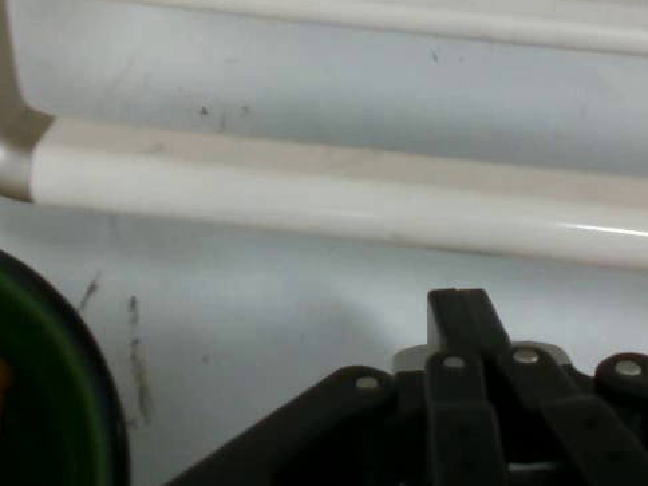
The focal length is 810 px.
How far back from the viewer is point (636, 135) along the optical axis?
275mm

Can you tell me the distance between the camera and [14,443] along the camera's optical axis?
0.236 meters

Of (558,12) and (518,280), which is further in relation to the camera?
(518,280)

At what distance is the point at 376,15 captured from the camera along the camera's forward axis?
0.147 meters

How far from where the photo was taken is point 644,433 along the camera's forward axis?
13.9cm

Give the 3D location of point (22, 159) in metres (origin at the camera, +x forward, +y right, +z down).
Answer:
(0.164, -0.060, -0.017)

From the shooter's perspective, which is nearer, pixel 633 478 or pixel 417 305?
pixel 633 478

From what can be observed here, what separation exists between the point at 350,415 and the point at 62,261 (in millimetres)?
165

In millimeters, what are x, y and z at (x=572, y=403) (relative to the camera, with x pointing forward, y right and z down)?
(122, 38, 24)

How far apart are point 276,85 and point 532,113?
0.089 metres

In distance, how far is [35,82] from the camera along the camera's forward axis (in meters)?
0.286

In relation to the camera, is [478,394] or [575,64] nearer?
[478,394]

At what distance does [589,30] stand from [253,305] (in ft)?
0.491

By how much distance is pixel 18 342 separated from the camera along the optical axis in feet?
0.725

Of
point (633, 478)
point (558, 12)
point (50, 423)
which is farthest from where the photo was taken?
point (50, 423)

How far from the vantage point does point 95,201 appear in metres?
0.167

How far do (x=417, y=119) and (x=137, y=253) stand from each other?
10.4 centimetres

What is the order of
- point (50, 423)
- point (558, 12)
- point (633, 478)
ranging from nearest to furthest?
point (633, 478) → point (558, 12) → point (50, 423)

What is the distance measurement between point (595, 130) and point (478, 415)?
0.593 feet

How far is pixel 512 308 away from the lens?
26.1cm

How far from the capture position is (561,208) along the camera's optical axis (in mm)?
159

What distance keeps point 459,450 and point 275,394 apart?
0.152m

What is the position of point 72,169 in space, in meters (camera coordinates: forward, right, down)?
(0.164, -0.050, -0.015)
